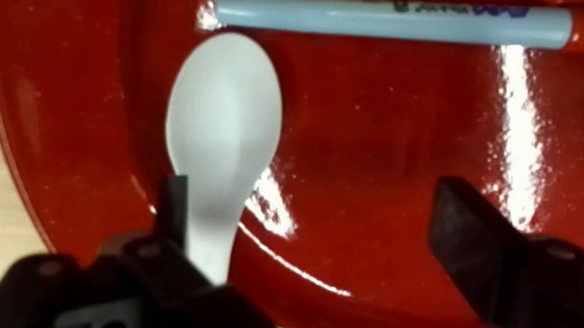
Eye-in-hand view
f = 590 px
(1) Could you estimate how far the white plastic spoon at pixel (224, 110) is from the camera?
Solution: 168 mm
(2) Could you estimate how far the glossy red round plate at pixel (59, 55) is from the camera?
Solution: 152 mm
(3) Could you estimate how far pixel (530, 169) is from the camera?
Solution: 183 mm
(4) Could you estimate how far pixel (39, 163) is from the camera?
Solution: 161 mm
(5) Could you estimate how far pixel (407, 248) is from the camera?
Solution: 194 mm
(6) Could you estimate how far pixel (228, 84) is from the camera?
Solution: 167 mm
